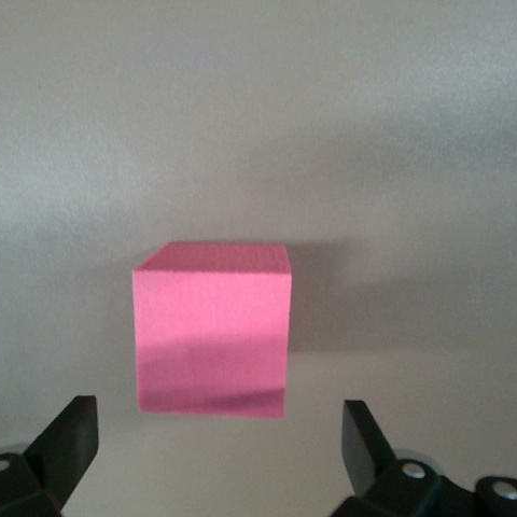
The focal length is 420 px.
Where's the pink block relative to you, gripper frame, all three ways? 0.3 centimeters to the left; 4.9 centimeters up; 0.6 centimeters back
